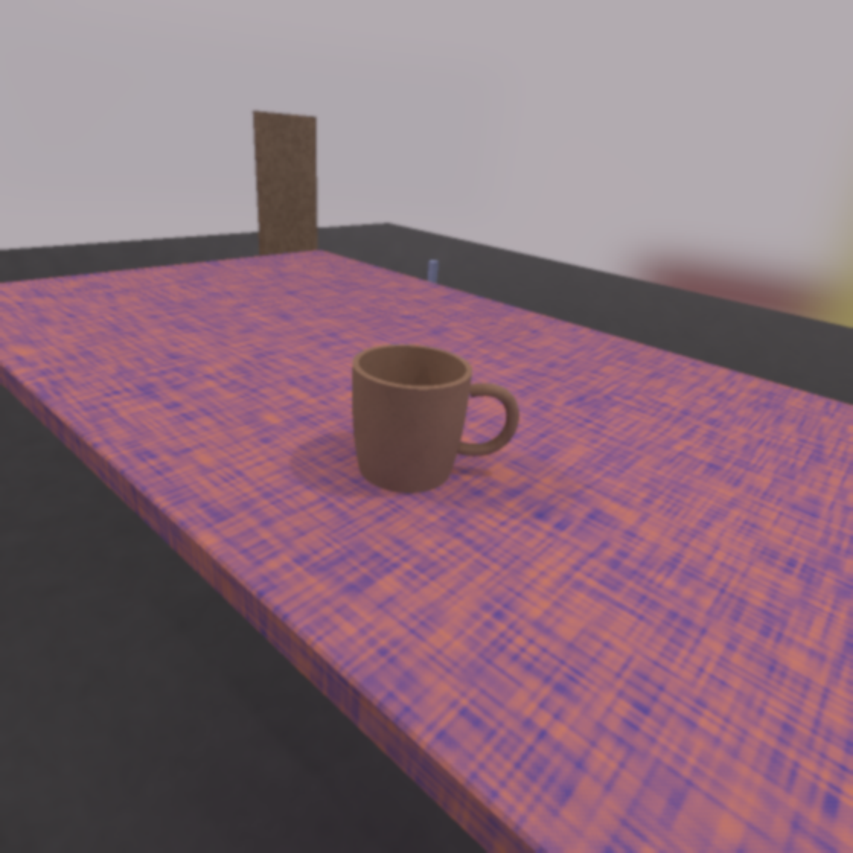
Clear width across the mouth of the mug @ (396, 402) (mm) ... 76
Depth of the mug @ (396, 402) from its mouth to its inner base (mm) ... 77
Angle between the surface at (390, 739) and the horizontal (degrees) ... 90
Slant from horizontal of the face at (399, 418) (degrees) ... 89
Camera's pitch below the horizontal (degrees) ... 27
